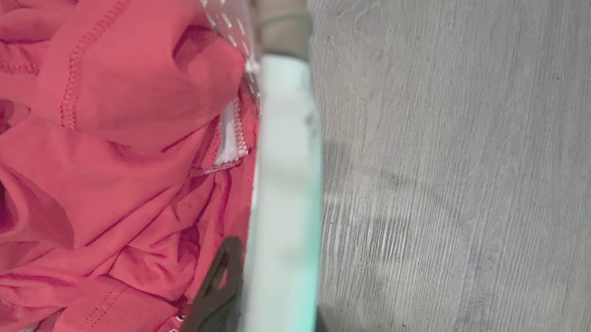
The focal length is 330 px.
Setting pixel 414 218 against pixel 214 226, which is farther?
pixel 414 218

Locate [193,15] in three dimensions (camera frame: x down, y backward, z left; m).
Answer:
(-0.050, -0.110, 0.034)

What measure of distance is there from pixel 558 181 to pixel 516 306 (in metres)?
0.14

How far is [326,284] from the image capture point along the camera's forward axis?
1.215ft

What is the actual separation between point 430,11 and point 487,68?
3.42 inches

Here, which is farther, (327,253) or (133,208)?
(327,253)

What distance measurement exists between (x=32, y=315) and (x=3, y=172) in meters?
0.08

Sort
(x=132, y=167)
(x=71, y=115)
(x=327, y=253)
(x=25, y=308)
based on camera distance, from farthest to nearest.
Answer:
(x=327, y=253)
(x=25, y=308)
(x=132, y=167)
(x=71, y=115)

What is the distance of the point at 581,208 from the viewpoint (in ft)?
1.27

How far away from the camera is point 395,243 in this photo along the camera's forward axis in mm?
378

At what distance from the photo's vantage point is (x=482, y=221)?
38.2 centimetres

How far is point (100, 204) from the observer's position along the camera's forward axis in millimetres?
129

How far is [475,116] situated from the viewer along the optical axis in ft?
1.27

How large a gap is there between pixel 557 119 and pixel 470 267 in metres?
0.18

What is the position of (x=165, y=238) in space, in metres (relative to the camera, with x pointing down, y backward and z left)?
(0.035, -0.153, 0.063)

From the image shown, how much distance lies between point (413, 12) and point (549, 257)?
1.000 ft

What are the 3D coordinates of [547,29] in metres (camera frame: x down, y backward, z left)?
(-0.146, -0.393, -0.268)

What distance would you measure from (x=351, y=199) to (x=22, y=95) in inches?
12.41

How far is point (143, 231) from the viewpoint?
14.8cm

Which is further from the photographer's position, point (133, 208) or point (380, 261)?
point (380, 261)

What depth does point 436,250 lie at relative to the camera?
37.9 centimetres

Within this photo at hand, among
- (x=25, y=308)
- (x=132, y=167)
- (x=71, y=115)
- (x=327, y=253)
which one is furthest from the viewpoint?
(x=327, y=253)

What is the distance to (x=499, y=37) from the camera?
39.1 cm
